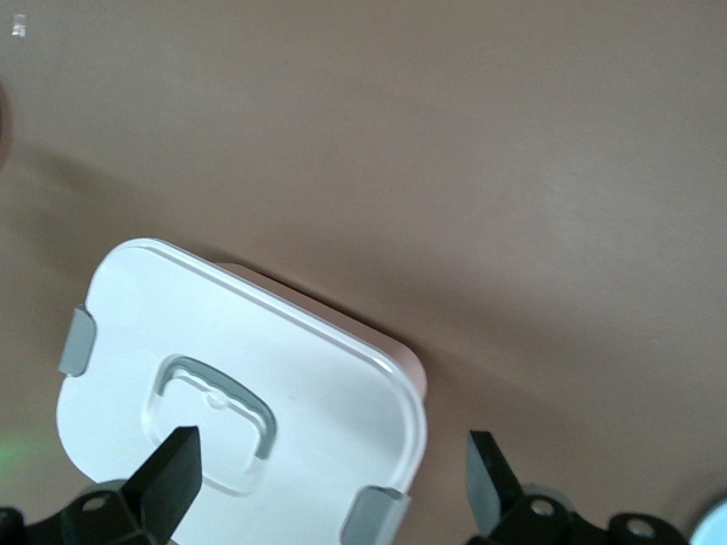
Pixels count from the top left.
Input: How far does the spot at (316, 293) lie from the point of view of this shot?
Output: around 50.7 centimetres
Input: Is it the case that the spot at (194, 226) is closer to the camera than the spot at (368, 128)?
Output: no
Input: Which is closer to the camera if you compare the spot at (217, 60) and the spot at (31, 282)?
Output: the spot at (217, 60)
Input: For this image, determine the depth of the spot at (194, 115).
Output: around 54.9 centimetres
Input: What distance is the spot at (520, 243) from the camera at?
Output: around 43.2 centimetres
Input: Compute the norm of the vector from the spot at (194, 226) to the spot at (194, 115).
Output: around 13.3 centimetres
